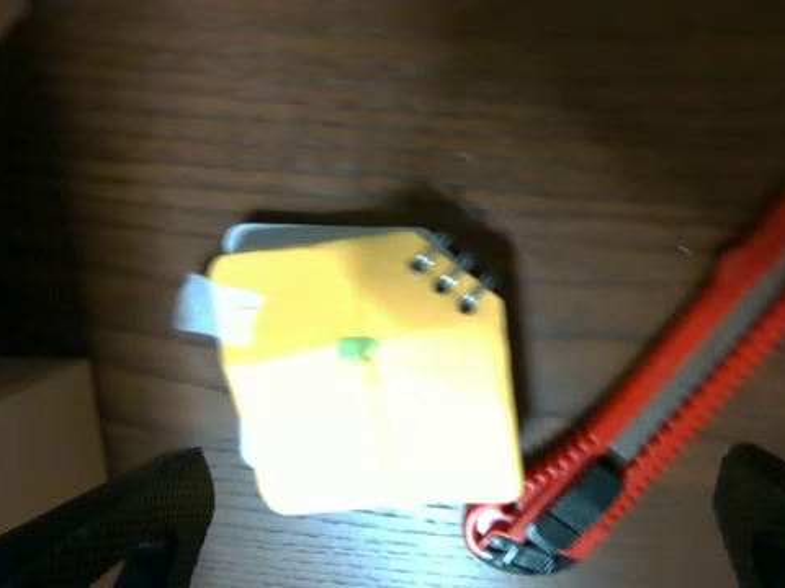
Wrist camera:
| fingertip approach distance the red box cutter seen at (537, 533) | 4.5 centimeters |
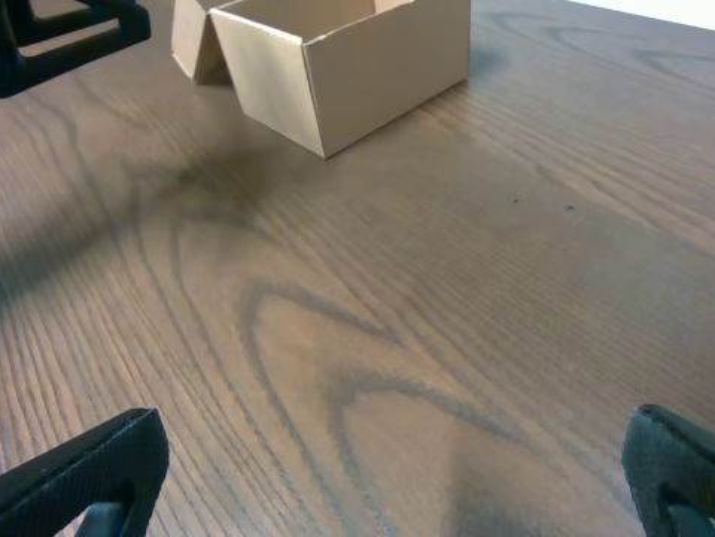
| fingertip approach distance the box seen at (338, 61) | 32.8 centimeters |
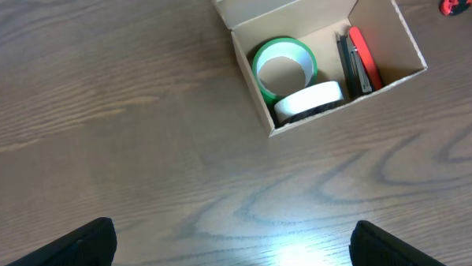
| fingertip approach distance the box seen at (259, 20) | 28.7 centimeters |
